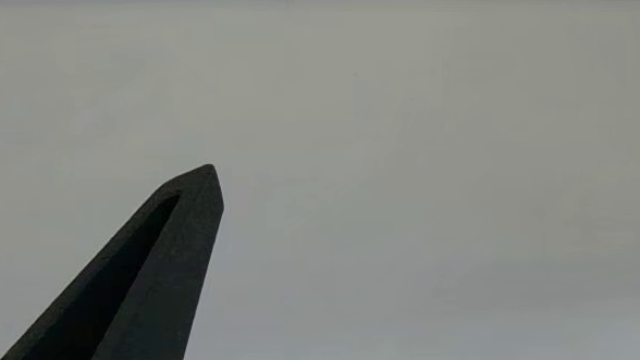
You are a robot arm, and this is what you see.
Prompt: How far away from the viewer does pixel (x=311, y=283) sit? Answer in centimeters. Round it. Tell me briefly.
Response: In camera coordinates, pixel (x=311, y=283) has a depth of 38 cm.

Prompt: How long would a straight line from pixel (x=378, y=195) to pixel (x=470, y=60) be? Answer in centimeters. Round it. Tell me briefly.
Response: distance from pixel (x=378, y=195) to pixel (x=470, y=60) is roughly 19 cm

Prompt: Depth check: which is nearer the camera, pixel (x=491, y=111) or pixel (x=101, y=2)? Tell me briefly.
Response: Of pixel (x=491, y=111) and pixel (x=101, y=2), the lower depth value goes to pixel (x=491, y=111).

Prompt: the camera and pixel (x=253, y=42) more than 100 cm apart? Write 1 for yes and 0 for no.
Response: 0

